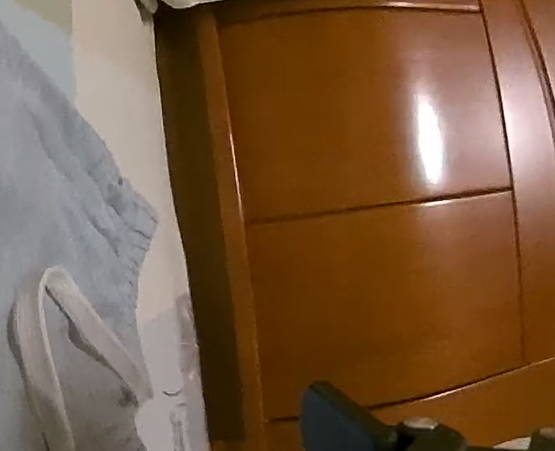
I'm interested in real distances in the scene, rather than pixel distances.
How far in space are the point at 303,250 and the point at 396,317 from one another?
0.471 feet

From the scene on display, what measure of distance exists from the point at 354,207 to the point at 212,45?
0.252 meters

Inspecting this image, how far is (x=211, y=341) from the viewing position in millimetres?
735

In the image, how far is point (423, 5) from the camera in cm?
76.9

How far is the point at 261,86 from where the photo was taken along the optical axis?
28.96 inches

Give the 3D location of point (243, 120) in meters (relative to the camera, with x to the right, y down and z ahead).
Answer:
(-0.037, -0.122, 0.738)

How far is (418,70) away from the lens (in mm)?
759

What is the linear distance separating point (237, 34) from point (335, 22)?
0.391 feet

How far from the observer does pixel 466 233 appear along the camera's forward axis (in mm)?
780

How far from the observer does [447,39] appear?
2.542 ft

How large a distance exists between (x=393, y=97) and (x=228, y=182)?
22.5cm

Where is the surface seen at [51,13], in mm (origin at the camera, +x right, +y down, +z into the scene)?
(-125, -124, 334)

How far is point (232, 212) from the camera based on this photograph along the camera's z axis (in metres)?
0.742

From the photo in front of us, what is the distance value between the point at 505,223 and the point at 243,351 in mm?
376

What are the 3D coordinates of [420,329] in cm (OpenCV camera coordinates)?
(18.1, 12.6, 77.5)

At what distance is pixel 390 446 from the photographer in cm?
11.0

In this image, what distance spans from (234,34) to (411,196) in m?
0.285

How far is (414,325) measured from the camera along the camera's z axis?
0.773 meters
